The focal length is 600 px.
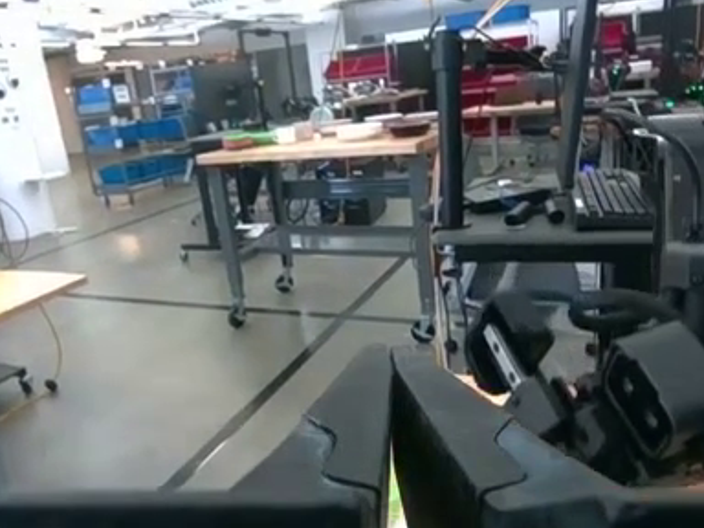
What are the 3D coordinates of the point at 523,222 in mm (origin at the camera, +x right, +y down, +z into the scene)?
(359, -87, 1259)

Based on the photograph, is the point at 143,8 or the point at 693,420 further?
the point at 143,8

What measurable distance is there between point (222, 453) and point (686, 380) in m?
2.217

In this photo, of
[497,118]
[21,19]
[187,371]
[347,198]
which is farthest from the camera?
[497,118]

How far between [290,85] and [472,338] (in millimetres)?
5594

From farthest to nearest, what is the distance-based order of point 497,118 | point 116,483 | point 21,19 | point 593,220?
1. point 497,118
2. point 21,19
3. point 116,483
4. point 593,220

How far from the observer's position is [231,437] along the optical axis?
2379 millimetres

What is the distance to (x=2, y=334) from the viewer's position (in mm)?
3527

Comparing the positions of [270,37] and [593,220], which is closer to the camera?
[593,220]

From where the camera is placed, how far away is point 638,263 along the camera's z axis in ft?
3.656

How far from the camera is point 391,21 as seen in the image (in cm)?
565.4

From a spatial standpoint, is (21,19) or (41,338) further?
(21,19)

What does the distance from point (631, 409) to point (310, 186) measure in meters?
3.496

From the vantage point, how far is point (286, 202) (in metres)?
3.783

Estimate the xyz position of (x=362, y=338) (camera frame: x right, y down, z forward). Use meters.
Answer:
(0.049, 0.386, 3.100)

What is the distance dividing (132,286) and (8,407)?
5.052ft

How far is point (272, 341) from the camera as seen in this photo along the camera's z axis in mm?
3156

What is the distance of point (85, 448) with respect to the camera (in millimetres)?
2385

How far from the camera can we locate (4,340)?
11.285ft

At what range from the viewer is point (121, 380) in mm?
2910

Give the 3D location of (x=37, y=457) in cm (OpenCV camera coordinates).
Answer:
(-127.0, 78.0, 234.3)

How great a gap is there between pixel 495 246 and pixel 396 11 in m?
5.001

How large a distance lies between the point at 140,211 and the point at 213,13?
6.963ft
